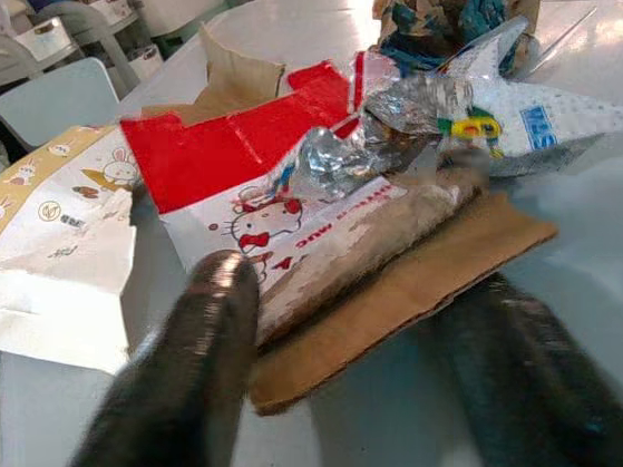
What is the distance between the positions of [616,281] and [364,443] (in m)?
0.06

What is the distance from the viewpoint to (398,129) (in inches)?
5.56

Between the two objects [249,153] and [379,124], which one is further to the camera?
[249,153]

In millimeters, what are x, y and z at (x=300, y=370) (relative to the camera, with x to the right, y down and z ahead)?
(-2, 25, 82)

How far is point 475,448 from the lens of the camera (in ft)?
0.26

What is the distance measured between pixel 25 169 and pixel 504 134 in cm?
21.1

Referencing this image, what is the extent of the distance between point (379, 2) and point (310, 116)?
6.8 centimetres

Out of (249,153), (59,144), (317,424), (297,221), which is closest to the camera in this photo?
(317,424)

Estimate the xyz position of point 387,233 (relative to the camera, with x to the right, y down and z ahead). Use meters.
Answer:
(0.018, 0.000, 0.105)

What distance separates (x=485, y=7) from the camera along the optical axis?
0.613ft

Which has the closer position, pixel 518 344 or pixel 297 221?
pixel 518 344

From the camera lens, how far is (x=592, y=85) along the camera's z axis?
0.17m

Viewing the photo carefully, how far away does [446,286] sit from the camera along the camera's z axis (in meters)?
0.08

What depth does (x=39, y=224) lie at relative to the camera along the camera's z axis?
0.19 meters

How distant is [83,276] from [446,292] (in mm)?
127

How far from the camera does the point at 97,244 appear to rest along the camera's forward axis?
0.567 ft

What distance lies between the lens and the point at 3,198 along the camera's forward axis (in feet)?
0.67

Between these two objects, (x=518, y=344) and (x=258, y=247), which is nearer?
(x=518, y=344)

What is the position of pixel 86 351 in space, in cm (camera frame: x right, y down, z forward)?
(-7.2, 3.8, 14.5)

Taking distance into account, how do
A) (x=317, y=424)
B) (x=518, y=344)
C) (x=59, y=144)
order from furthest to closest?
(x=59, y=144)
(x=317, y=424)
(x=518, y=344)

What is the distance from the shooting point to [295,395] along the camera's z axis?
78mm

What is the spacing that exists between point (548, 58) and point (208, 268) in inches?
7.47

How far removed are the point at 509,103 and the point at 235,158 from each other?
10.5 centimetres
